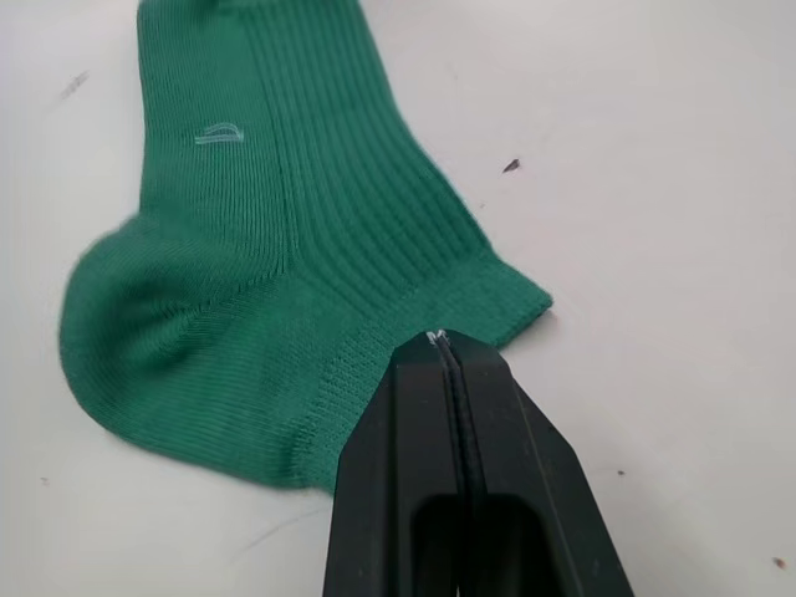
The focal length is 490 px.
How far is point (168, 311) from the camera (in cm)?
11.3
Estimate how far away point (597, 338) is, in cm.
11.8
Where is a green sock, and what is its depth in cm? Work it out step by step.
Pixel: (296, 239)
Edges: (63, 360), (409, 133)
Apparent size = √((409 − 63)² + (360 − 133)²) = 414 px
True size ≈ 10.3 cm
Depth = focal length × true size ÷ apparent size = 490 × 10.3 ÷ 414 = 12.2 cm
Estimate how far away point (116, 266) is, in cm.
11.3
